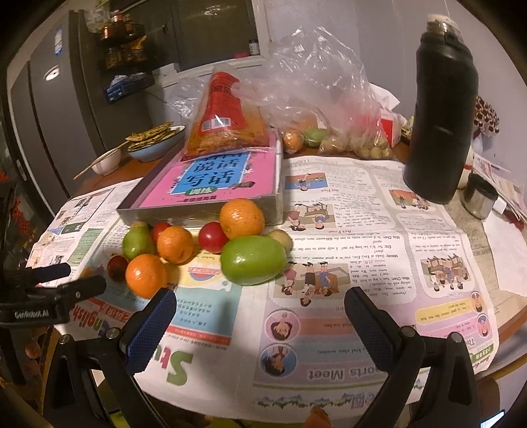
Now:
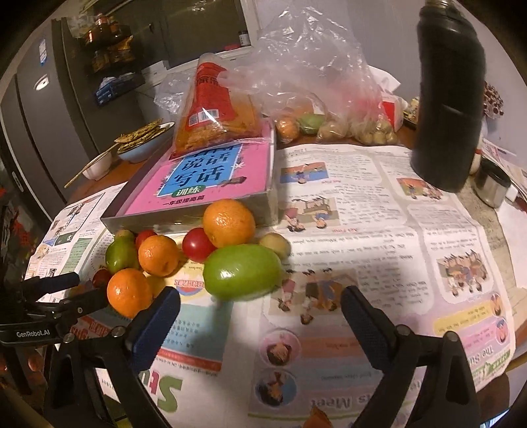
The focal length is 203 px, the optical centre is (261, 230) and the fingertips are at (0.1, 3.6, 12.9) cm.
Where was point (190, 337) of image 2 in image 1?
[203, 316]
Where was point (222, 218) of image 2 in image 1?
[238, 213]
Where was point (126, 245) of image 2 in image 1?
[143, 234]
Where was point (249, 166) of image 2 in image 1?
[257, 172]
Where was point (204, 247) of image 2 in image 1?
[219, 239]
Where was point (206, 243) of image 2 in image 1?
[221, 236]
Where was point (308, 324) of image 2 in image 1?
[306, 306]
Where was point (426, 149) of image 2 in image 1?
[417, 165]
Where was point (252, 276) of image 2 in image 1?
[263, 264]
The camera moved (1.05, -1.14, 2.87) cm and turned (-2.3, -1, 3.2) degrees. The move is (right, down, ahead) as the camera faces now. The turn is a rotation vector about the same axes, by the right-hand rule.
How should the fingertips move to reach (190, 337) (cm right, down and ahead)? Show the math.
Match in image 1: (203, 316)
Lens distortion: too large to triangulate
Depth ~ 13.1 cm
Right of the camera ~ -5.3 cm
Down from the camera ~ 8.1 cm
Offset = (right, down, depth) - fingertips = (-5.3, 8.1, 13.1) - (0.1, 3.6, 12.9) = (-5.4, 4.5, 0.2) cm
Would the fingertips close on that exact spot? no
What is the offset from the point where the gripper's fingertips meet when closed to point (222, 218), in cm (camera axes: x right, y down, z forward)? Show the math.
Match in image 1: (238, 213)
Lens distortion: too large to triangulate
Depth ~ 14.7 cm
Right of the camera = (x - centre x) * depth / focal length = (222 - 261) * 14.7 / 203 = -2.8 cm
Down from the camera = (y - centre y) * depth / focal length = (218 - 230) * 14.7 / 203 = -0.9 cm
Offset = (right, down, depth) - fingertips = (-2.8, -0.9, 14.7) - (0.1, 3.6, 12.9) = (-2.9, -4.5, 1.8) cm
Would the fingertips close on that exact spot? no
